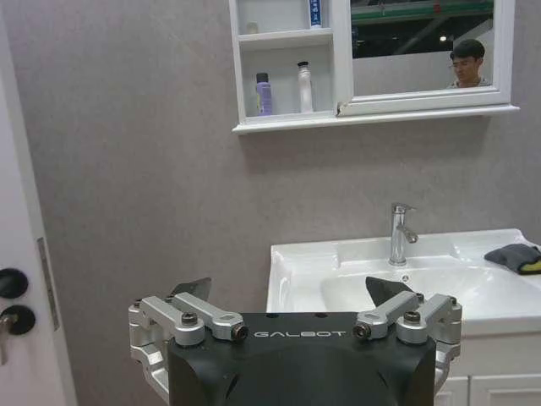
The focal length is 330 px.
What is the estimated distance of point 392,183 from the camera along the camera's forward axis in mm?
1063

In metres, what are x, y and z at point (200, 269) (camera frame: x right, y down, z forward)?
(-0.240, 0.213, 1.136)

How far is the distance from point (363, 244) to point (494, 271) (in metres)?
0.37

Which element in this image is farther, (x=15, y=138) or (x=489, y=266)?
(x=489, y=266)

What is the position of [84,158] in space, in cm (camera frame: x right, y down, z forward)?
(-61.1, -15.8, 108.2)

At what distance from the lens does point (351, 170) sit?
1.06m

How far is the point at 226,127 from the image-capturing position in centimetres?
104.6

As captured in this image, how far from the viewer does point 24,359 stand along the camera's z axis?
0.56 m

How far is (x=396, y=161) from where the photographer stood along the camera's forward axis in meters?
1.05

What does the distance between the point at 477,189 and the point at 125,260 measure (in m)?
1.19

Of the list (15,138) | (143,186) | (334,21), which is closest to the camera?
(15,138)

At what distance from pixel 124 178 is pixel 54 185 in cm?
24.3

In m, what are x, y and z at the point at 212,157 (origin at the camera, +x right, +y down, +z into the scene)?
(-0.188, -0.158, 1.069)

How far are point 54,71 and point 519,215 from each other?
155.9cm

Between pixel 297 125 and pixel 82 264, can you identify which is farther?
pixel 82 264

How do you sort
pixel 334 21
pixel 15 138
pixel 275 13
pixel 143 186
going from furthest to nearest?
pixel 143 186 → pixel 275 13 → pixel 334 21 → pixel 15 138

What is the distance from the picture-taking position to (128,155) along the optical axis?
1076mm

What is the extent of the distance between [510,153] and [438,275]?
1.503 ft

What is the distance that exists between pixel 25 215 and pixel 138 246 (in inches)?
23.94

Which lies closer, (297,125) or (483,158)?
(297,125)

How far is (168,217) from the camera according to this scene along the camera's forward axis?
110.8 cm

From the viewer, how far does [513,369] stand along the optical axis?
658mm

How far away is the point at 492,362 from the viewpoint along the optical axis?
25.83 inches
